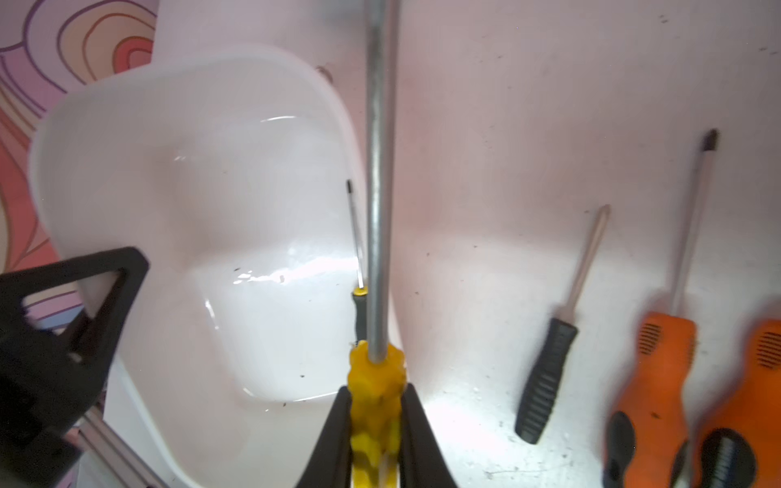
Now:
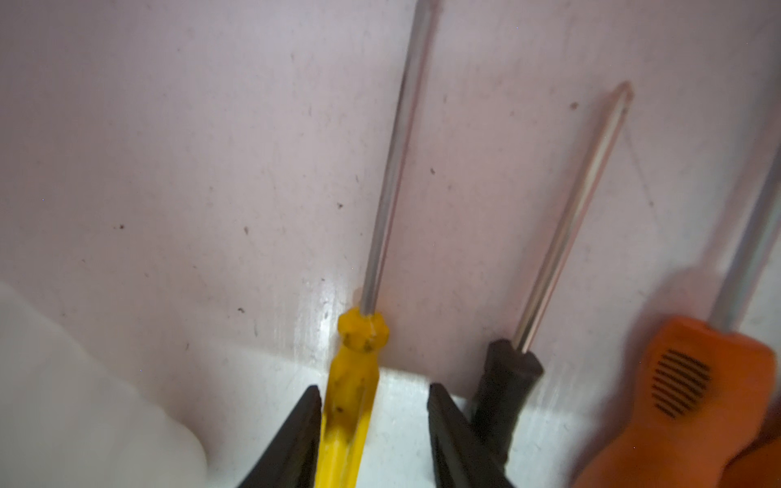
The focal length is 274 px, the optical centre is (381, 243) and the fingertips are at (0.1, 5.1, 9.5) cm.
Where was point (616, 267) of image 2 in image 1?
[618, 285]
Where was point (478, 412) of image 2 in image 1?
[542, 353]
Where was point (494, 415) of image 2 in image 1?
[551, 349]
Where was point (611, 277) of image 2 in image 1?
[616, 290]
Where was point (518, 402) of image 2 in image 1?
[565, 347]
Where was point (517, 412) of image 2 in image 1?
[566, 355]
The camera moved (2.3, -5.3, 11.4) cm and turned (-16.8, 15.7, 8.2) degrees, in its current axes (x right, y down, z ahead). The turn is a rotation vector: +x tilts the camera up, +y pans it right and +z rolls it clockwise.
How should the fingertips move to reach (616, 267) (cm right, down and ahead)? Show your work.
In image 1: (618, 285)
Lens distortion: small
With the camera's turn undone = (618, 285) rotated by (16.8, -15.7, -8.2) degrees = (509, 179)
Parallax in x = 509 - 616 = -107 px
Pixels from centre = 509 - 381 = 128 px
Depth = (focal length * move right - pixels from centre * move ahead) / parallax = (274 * 2.3 - 128 * 11.4) / (-107) = (630.2 - 1459.2) / (-107) = -829 / (-107) = 7.7 cm
Right of the camera = (x - centre x) * depth / focal length = (616 - 381) * 7.7 / 274 = 6.6 cm
Down from the camera = (y - centre y) * depth / focal length = (267 - 243) * 7.7 / 274 = 0.7 cm
From the fingertips = (right, down, depth) - fingertips = (6.6, 0.7, 7.7) - (0.1, 5.1, 9.5) = (6.5, -4.4, -1.8) cm
Between the fingers? no
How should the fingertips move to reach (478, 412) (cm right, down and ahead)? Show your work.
In image 1: (542, 353)
Lens distortion: small
With the camera's turn undone = (542, 353) rotated by (16.8, -15.7, -8.2) degrees = (453, 245)
Parallax in y = 245 - 412 = -167 px
Pixels from centre = 245 - 243 = 2 px
Depth = (focal length * move down - pixels from centre * move ahead) / parallax = (274 * (-5.3) - 2 * 11.4) / (-167) = (-1452.2 - 22.8) / (-167) = -1475 / (-167) = 8.8 cm
Right of the camera ~ 3.2 cm
Down from the camera ~ 5.1 cm
From the fingertips = (right, down, depth) - fingertips = (3.2, 5.1, 8.8) - (0.1, 5.1, 9.5) = (3.1, 0.0, -0.7) cm
Between the fingers? maybe
